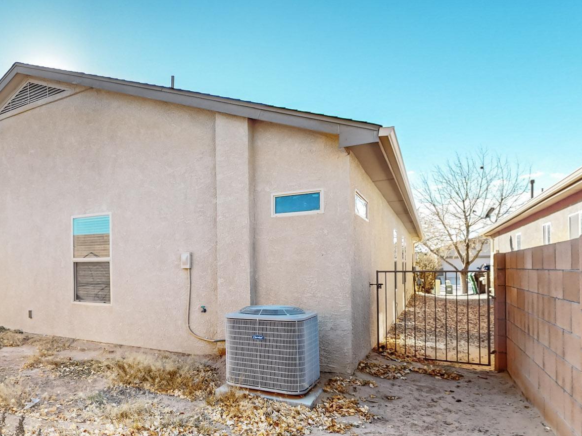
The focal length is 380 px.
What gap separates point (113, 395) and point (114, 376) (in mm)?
593

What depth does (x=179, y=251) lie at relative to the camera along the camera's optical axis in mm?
6185

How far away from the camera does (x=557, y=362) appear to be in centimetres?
368

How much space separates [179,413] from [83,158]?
557 centimetres

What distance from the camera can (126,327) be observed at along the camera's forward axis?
21.1ft

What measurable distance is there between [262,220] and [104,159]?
3573mm

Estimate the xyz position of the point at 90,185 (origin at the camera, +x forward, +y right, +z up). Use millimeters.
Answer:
(6997, -3981, 643)

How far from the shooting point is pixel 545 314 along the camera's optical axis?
4.12 m

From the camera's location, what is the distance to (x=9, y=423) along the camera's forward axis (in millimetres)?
3202

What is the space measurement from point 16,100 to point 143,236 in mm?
4838

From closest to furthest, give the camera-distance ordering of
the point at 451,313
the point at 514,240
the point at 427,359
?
the point at 427,359
the point at 451,313
the point at 514,240

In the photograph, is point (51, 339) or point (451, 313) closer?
point (51, 339)

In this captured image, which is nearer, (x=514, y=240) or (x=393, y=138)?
(x=393, y=138)

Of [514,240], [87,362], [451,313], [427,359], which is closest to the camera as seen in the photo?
[87,362]

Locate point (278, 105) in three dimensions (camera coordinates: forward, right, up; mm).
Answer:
(5612, -241, 1555)

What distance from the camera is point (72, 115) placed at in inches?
290

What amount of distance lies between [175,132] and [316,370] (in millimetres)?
4488

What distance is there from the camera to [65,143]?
7343mm

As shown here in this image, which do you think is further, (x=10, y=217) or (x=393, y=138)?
(x=10, y=217)

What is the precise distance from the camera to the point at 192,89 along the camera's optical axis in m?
6.24

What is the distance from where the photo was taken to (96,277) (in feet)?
22.3

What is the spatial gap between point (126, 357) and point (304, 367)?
127 inches

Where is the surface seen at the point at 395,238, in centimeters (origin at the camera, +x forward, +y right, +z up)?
(1288, 320, -74)
